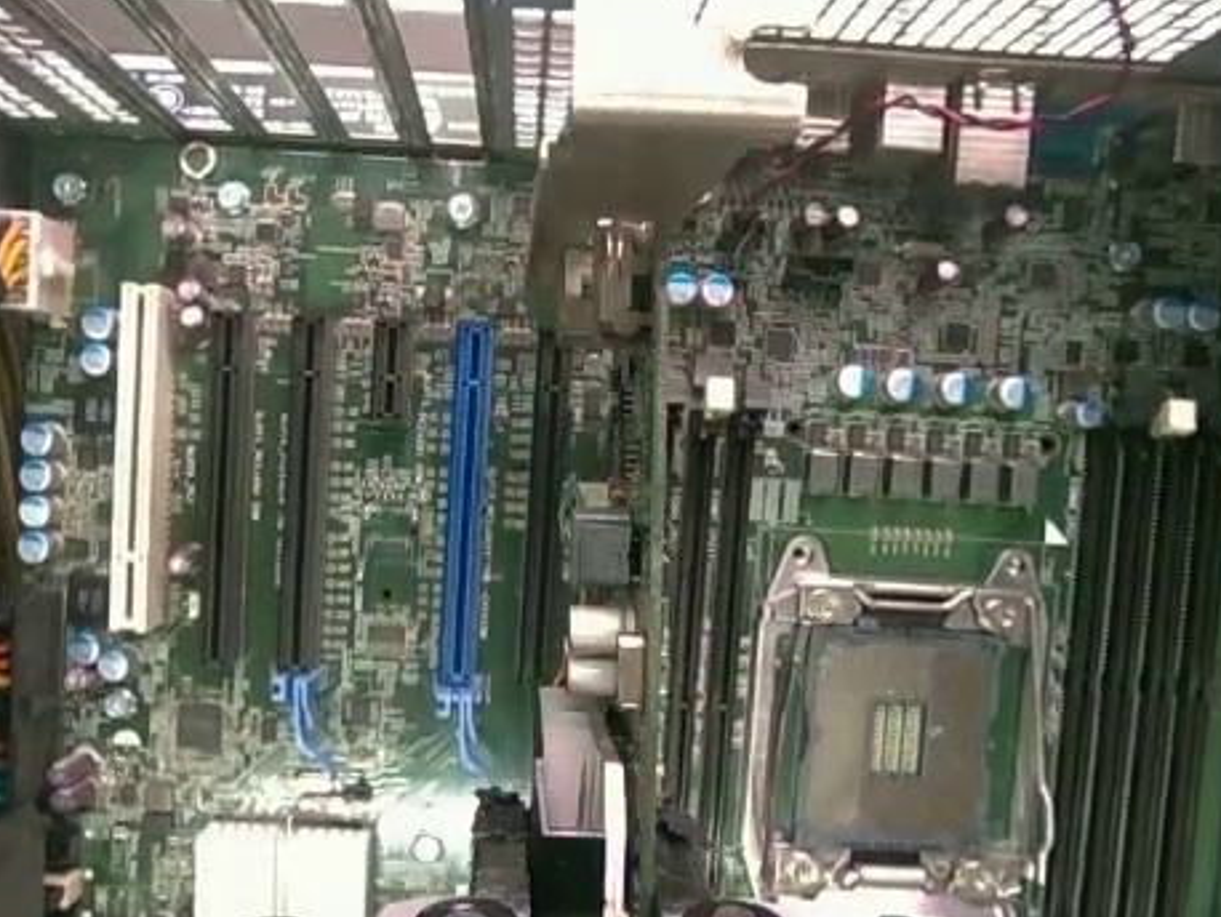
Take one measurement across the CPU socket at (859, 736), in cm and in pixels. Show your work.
Real size ≈ 7.7 cm
Opposite edges: (750, 730), (1040, 747)
Apparent size = √((1040 − 750)² + (747 − 730)²) = 290 px
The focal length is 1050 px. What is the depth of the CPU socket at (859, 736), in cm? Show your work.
Depth = focal length × real size ÷ apparent size = 1050 × 7.7 ÷ 290 = 27.9 cm
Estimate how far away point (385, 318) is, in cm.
26.4
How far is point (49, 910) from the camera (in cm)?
26.9
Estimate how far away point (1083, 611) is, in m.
0.271
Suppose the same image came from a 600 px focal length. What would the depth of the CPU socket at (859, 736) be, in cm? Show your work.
Depth = focal length × real size ÷ apparent size = 600 × 7.7 ÷ 290 = 15.9 cm
